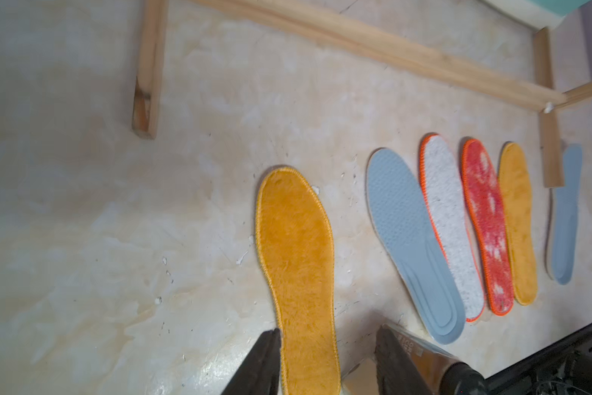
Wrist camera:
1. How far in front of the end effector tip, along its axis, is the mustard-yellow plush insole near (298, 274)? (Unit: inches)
5 inches
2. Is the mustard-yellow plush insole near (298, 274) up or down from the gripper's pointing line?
down
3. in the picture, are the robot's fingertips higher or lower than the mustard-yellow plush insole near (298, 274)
lower
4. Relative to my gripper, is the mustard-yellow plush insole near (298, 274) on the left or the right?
left
